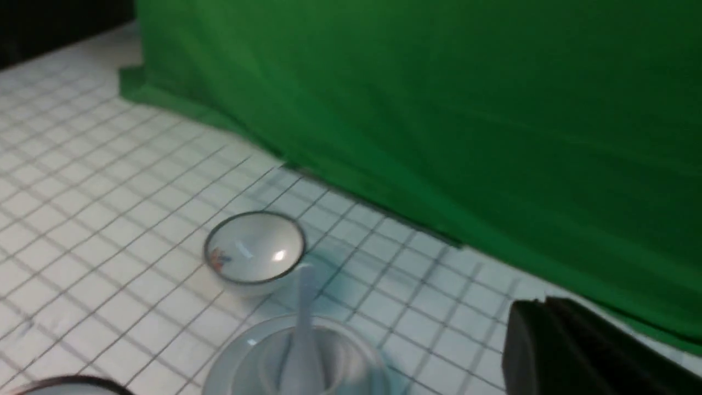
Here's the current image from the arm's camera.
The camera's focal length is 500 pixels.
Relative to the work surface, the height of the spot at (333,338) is 2.4 cm.
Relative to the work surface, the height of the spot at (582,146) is 17.8 cm.
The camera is 47.5 cm above the work surface.
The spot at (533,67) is 24.2 cm above the work surface.
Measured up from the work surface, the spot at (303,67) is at 14.7 cm.
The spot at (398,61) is 19.9 cm above the work surface.
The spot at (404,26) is 24.0 cm above the work surface.
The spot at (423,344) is 0.0 cm above the work surface.
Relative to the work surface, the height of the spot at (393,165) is 6.3 cm.
